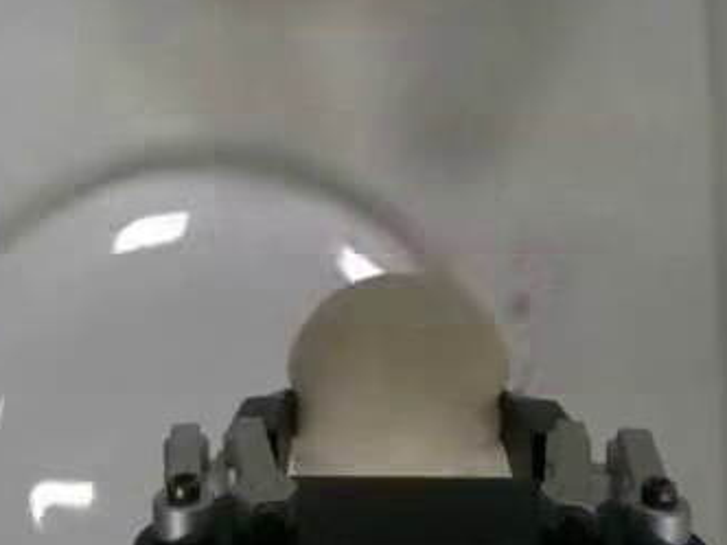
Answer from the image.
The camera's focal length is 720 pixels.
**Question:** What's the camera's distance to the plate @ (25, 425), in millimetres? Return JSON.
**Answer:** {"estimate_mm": 388}

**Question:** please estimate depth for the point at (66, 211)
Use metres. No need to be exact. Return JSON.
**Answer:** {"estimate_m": 0.38}

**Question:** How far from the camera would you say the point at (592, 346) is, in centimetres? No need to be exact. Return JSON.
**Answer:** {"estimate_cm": 47}

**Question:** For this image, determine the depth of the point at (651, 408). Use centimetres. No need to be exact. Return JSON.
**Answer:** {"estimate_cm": 47}

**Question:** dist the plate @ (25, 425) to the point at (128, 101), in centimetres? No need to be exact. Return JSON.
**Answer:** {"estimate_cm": 19}

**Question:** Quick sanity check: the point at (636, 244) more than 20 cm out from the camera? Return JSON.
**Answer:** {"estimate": true}

